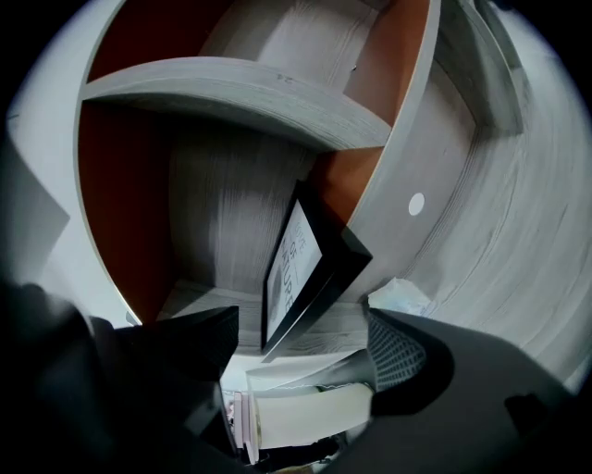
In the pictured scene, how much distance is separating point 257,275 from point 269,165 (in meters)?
0.198

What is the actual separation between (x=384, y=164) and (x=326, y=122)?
0.586 feet

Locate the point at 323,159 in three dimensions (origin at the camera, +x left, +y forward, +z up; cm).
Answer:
(-3.0, 14.6, 9.0)

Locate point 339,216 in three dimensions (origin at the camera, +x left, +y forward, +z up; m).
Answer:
(-0.029, 0.091, 0.015)

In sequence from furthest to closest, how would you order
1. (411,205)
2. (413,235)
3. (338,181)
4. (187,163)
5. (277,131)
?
(413,235) → (411,205) → (187,163) → (277,131) → (338,181)

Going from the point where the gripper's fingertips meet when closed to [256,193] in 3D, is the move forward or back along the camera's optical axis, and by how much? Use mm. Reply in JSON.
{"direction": "forward", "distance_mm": 83}

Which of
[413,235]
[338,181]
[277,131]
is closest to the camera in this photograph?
[338,181]

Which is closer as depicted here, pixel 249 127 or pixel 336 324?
pixel 249 127

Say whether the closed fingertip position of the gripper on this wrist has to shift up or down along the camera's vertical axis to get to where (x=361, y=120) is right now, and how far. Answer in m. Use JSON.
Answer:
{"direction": "up", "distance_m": 0.107}

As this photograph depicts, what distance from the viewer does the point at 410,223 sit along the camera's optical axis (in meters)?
0.251

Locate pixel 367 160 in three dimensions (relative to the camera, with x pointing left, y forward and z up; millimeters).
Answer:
(-41, 71, 46)

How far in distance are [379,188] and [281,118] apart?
19.5 centimetres

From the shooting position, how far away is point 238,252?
233 mm

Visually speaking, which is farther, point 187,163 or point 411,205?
point 411,205

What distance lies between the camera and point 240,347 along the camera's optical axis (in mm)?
194

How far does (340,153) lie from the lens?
106 millimetres

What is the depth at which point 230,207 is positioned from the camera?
0.193 meters

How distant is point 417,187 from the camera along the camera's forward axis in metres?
0.211

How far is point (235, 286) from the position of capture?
27.1cm

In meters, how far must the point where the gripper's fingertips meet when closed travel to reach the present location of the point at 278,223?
0.135

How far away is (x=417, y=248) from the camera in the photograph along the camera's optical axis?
29.1cm

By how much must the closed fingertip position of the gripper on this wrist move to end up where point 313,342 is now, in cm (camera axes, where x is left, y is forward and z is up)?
(-3.8, 13.5, -15.6)

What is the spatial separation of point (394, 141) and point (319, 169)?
146 mm

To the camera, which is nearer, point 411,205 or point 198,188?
point 198,188

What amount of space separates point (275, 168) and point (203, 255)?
0.196 metres

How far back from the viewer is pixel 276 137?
6.09 inches

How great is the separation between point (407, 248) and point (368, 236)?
0.448 feet
